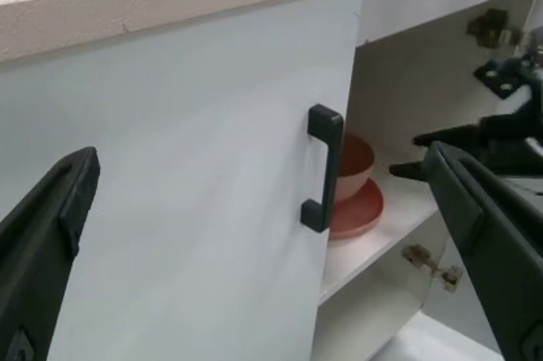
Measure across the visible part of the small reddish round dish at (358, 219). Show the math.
True size ≈ 5.2 cm
Opposite edges: (345, 201), (367, 231)
Size in the image = √((367 − 345)² + (231 − 201)²) = 37 px
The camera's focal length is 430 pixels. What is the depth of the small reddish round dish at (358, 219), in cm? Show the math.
Distance from the camera = focal length × true size / size in the image = 430 × 5.2 / 37 = 60.4 cm
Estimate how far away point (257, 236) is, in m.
0.313
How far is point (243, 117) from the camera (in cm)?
25.1
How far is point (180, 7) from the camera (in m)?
0.178
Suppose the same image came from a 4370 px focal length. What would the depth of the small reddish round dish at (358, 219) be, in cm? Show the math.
Distance from the camera = focal length × true size / size in the image = 4370 × 5.2 / 37 = 614.2 cm
